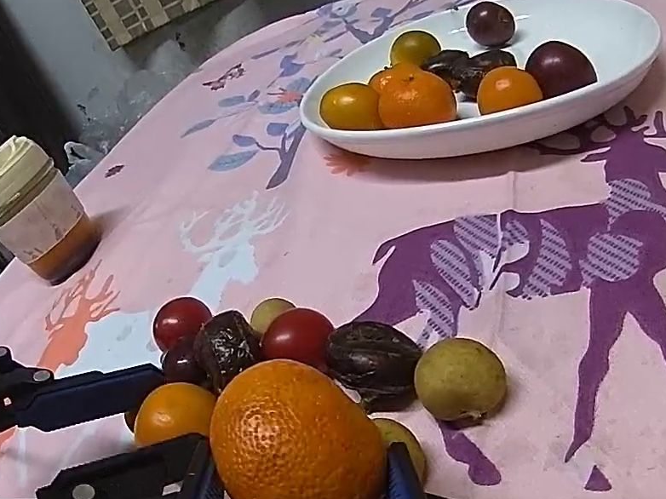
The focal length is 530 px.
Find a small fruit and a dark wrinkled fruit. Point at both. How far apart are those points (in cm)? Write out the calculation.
Small fruit: pixel (459, 376), depth ≈ 15.5 cm
Dark wrinkled fruit: pixel (226, 341), depth ≈ 19.5 cm
Gap across the image ≈ 7.7 cm
Depth gap = 19.5 - 15.5 = 4.0 cm
Distance = √(gap across the image² + depth gap²) = √(7.7² + 4.0²) = 8.7 cm
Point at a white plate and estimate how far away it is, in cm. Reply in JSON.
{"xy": [620, 38], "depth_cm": 26.5}
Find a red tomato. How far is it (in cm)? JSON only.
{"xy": [298, 334], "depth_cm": 19.5}
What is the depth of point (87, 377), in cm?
18.7
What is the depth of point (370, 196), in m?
0.280
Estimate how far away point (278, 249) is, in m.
0.285
